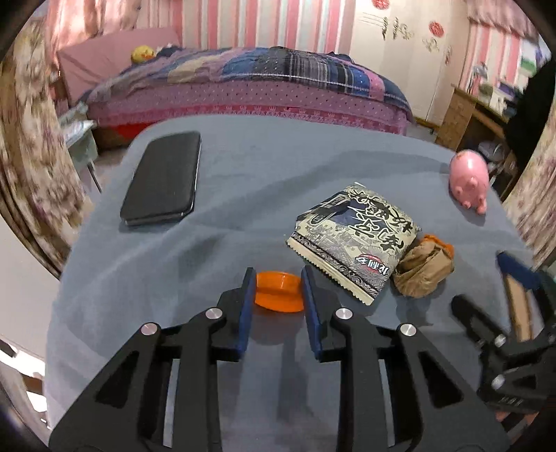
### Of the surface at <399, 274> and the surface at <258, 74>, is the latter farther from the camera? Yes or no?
yes

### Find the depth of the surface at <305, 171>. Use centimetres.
I'd estimate 23.1 cm.

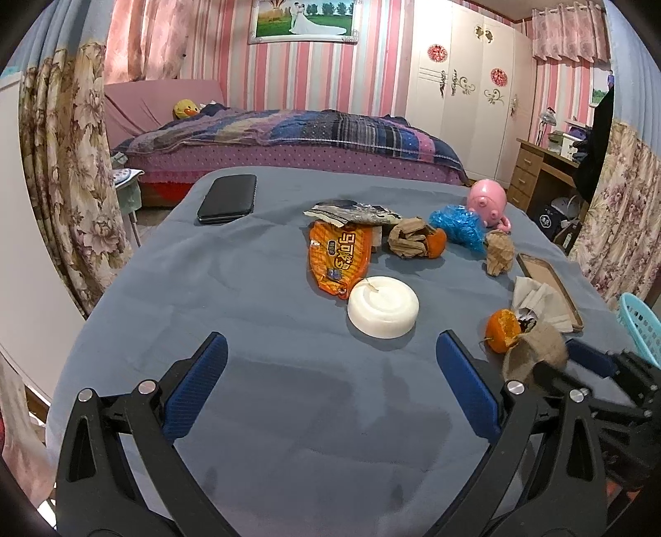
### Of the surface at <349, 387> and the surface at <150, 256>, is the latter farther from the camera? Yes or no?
yes

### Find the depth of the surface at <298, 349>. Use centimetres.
I'd estimate 17.8 cm.

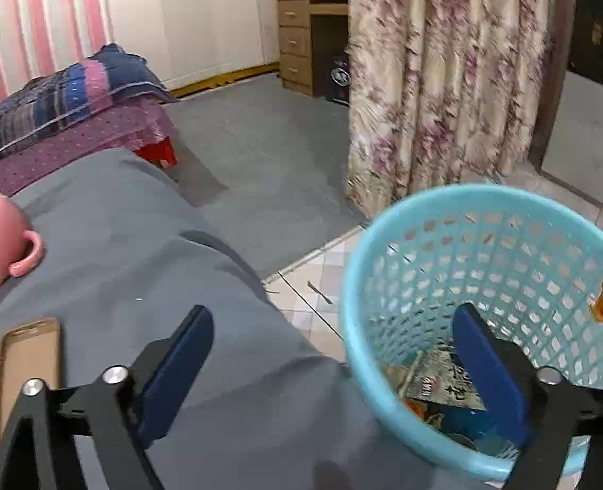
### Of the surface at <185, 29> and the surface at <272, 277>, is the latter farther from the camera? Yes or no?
no

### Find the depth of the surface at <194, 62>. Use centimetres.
I'd estimate 218.8 cm.

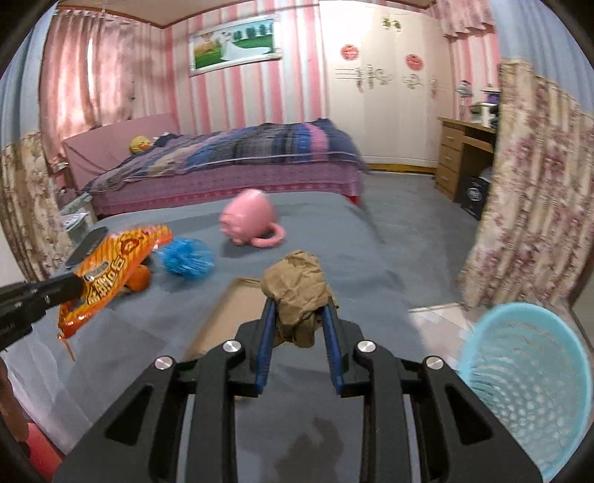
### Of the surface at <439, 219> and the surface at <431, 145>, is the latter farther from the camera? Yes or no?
yes

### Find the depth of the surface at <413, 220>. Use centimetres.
I'd estimate 143.1 cm.

